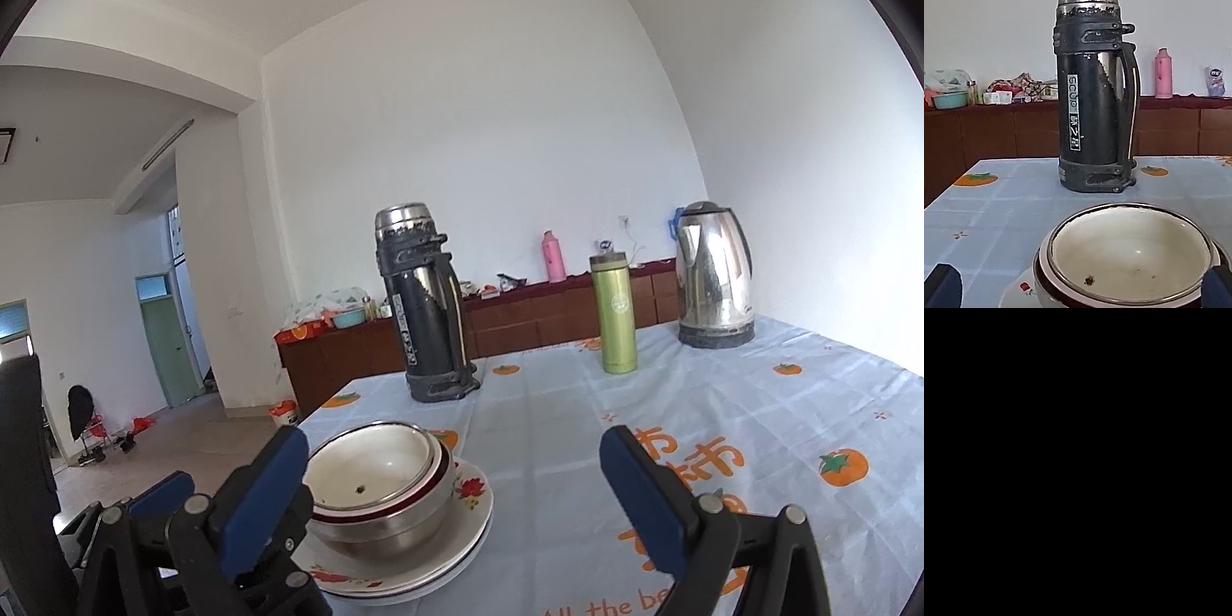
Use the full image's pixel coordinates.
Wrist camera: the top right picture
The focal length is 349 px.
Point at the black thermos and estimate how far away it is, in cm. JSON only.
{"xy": [1096, 90], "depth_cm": 52.0}
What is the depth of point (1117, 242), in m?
0.265
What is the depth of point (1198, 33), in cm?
235.8
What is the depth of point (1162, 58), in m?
2.321
